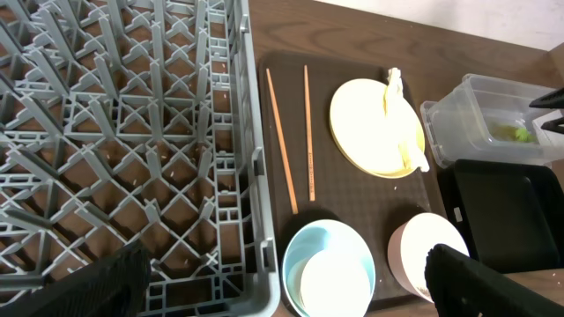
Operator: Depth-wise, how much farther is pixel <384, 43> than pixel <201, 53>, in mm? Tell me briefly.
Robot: Roughly 223 millimeters farther from the camera.
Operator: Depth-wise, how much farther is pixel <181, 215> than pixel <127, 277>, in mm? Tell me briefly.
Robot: Roughly 259 millimeters farther from the camera.
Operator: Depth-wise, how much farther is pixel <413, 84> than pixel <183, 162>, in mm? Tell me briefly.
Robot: Roughly 213 millimeters farther from the camera.
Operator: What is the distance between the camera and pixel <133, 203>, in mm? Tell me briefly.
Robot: 329 millimeters, roughly.
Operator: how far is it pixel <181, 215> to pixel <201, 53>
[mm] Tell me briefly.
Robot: Roughly 210 millimeters in a straight line.
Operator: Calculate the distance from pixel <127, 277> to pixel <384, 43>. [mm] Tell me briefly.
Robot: Just about 639 millimeters.
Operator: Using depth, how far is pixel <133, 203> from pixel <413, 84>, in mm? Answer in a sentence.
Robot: I'd say 542 millimeters.
